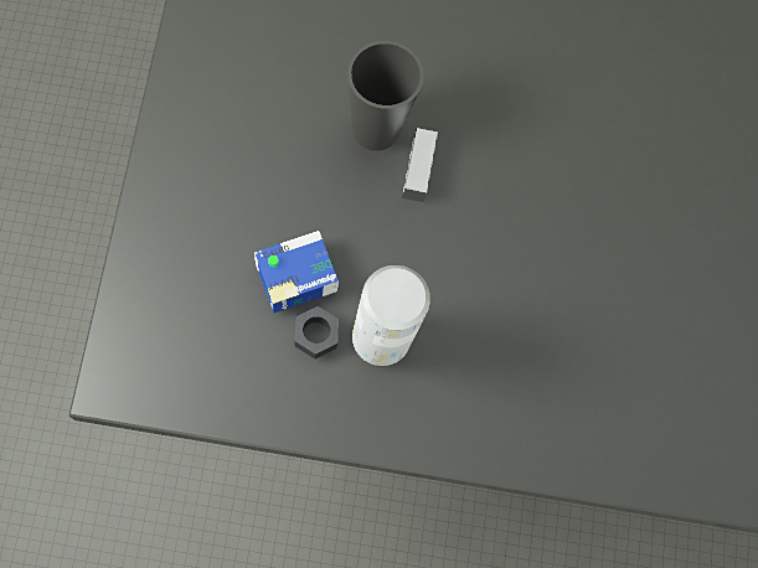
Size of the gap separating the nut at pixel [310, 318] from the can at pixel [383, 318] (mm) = 14 mm
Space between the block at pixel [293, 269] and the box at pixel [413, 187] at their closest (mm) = 92 mm
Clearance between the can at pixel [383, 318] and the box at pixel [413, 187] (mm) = 113 mm
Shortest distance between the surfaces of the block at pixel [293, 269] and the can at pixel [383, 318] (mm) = 34 mm
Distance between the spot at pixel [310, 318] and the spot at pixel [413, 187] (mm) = 157 mm
